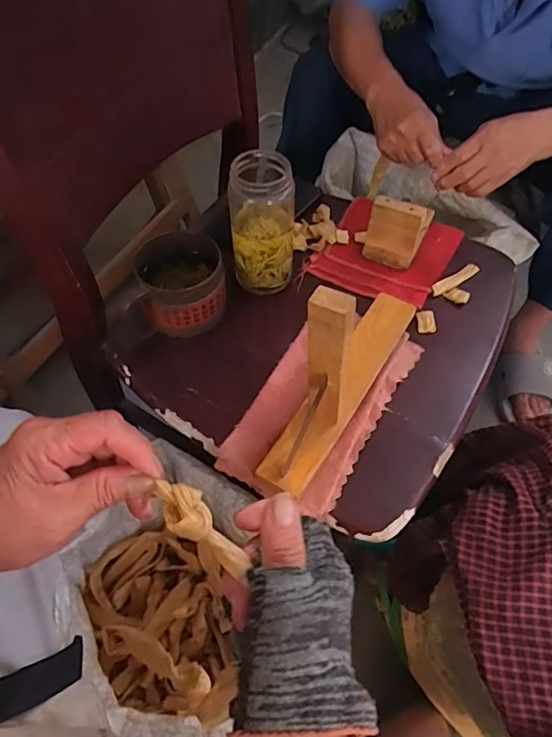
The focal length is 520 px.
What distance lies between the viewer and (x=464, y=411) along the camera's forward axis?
0.536 m

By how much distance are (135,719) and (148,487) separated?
31.5 centimetres

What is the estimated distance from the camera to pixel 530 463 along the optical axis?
578mm

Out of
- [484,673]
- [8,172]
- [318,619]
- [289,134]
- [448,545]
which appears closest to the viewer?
[318,619]

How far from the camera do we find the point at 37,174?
832 mm

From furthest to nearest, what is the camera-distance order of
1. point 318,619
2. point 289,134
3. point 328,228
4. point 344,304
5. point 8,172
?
point 289,134 → point 8,172 → point 328,228 → point 344,304 → point 318,619

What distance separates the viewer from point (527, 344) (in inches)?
40.56

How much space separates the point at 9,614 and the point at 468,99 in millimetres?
1120

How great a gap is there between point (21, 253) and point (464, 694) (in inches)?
41.99

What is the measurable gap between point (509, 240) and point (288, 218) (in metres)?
0.415

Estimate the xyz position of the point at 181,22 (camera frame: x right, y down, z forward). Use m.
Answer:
(-0.099, -0.360, 0.542)

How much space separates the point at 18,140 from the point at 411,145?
1.820 ft

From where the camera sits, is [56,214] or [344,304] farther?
[56,214]

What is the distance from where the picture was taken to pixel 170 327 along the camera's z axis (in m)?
0.573

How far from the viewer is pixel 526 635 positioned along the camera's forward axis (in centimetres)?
46.1

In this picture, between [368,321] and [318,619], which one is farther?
[368,321]

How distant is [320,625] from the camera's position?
240mm

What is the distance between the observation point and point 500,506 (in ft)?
1.786

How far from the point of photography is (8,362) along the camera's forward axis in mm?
909

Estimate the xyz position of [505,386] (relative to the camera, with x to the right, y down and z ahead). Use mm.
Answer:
(465, 36, 1051)

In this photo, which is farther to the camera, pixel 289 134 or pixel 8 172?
pixel 289 134

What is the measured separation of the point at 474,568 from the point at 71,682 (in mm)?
384

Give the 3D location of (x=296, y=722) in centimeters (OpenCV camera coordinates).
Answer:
(0.9, 15.2, 22.4)
